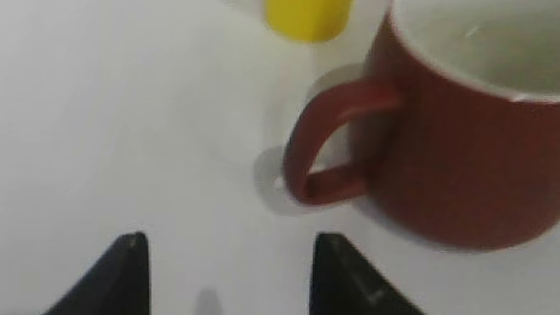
Aiming the tool tip at the squat dark red ceramic cup without moving forward requires 8cm right and 1cm up.
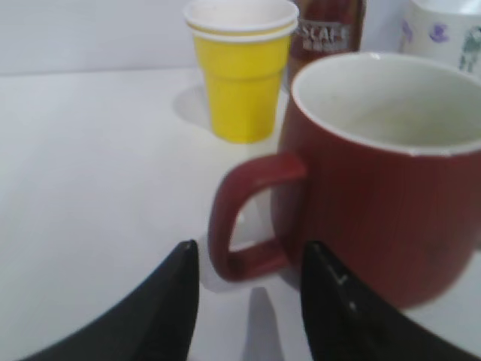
Aiming the tool tip at the squat dark red ceramic cup without moving forward requires 4cm right and 3cm up.
